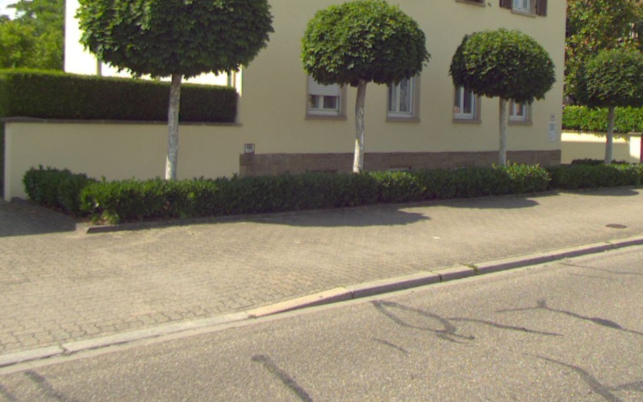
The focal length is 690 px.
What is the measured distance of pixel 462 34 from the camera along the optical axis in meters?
18.0

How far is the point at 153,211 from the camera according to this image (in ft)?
30.9

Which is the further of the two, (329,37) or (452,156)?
(452,156)

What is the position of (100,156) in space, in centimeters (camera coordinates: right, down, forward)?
(-396, -77, 1218)

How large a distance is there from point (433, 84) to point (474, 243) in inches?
369

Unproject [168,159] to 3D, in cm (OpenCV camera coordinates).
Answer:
(-289, -76, 1291)

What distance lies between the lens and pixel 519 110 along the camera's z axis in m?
20.2

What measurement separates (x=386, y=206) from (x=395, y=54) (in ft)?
8.37

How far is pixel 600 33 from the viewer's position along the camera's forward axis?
26876 millimetres

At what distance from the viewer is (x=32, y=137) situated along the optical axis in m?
11.4

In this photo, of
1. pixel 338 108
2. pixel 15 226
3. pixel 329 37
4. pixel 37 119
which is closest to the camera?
pixel 15 226

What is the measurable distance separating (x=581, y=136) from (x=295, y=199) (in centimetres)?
1968

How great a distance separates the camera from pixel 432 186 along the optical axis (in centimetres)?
1269

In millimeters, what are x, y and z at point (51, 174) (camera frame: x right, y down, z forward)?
(-3965, -382, 10025)

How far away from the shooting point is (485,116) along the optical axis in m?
19.0

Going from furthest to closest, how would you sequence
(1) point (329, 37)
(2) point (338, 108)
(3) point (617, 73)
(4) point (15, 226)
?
(3) point (617, 73) → (2) point (338, 108) → (1) point (329, 37) → (4) point (15, 226)

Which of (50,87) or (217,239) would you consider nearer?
(217,239)

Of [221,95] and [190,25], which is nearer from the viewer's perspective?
[190,25]

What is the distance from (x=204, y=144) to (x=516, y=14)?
35.1 feet

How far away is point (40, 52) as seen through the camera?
21804 mm

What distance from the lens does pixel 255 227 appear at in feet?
30.5

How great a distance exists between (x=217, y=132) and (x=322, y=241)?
580 centimetres

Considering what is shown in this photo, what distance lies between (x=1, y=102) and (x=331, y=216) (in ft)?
19.3
